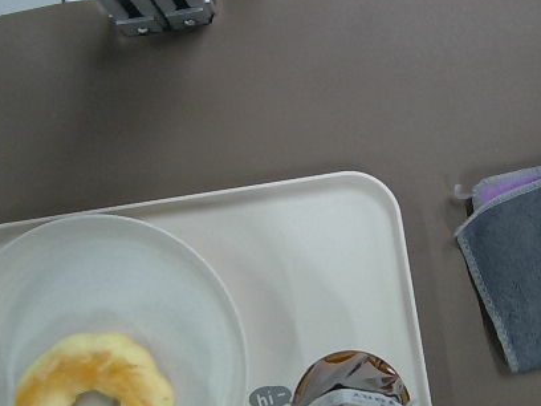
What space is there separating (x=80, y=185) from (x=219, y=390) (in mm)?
172

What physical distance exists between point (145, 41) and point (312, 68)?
4.76 inches

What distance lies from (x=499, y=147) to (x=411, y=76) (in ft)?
0.254

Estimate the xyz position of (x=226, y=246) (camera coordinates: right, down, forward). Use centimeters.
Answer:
(-3.0, 3.0, 42.2)

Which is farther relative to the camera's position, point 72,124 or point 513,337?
point 72,124

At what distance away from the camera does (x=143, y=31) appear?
1.430 feet

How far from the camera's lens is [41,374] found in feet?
1.302

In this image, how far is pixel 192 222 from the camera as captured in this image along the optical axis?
0.426 metres

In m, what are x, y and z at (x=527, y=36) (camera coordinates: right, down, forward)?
(0.177, -0.115, 0.415)

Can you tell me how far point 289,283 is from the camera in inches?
16.29

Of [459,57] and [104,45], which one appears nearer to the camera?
[459,57]

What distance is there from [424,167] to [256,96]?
0.127 m

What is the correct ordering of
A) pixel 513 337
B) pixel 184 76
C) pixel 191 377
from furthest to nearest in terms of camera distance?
1. pixel 184 76
2. pixel 191 377
3. pixel 513 337

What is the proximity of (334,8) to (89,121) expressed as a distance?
190 millimetres

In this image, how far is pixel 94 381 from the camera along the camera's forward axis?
0.394m

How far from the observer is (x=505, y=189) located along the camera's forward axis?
396mm

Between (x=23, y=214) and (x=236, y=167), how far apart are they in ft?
0.504

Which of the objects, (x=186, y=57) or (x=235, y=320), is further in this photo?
(x=186, y=57)

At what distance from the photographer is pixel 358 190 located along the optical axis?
0.415 meters

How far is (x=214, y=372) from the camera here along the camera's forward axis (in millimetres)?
409

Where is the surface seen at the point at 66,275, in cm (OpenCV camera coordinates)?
(-13.8, 4.9, 42.6)

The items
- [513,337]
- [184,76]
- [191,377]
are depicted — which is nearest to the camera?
[513,337]

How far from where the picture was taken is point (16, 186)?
444 mm
